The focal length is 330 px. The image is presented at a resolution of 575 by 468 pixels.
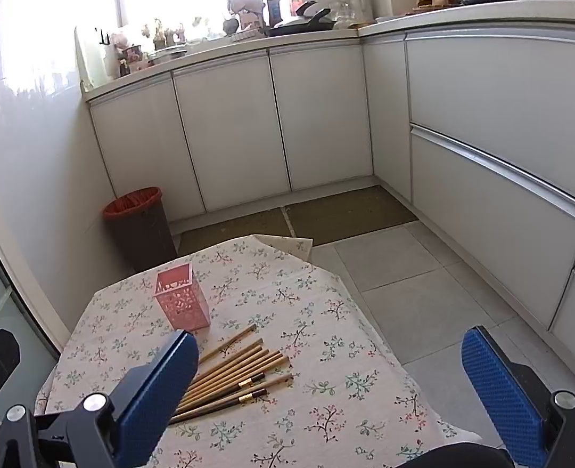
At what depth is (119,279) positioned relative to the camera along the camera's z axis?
124.8 centimetres

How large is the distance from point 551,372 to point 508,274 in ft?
0.947

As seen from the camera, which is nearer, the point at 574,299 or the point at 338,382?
the point at 338,382

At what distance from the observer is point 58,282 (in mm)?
813

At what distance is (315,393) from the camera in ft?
1.381

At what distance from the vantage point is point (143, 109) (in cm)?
122.3

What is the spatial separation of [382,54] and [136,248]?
47.61 inches

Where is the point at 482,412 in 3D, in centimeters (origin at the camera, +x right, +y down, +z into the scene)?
(40.7, 38.9, 53.8)

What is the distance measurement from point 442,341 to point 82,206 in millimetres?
1263

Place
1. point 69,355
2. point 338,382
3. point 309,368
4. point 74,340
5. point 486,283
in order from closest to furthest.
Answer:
point 338,382, point 309,368, point 69,355, point 74,340, point 486,283

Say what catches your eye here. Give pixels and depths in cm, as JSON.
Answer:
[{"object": "chopsticks", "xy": [236, 377], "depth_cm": 46.5}, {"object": "pink holder", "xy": [181, 297], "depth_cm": 54.4}]

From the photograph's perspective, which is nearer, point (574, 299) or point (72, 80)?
point (574, 299)

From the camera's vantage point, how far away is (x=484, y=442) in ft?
1.570

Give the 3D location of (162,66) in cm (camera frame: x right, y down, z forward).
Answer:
(-52.8, -67.0, 114.3)

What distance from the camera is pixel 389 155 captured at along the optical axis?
1294mm

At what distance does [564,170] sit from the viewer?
0.448m

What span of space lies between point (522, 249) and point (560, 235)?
14.3 centimetres

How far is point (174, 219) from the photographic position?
4.878 feet
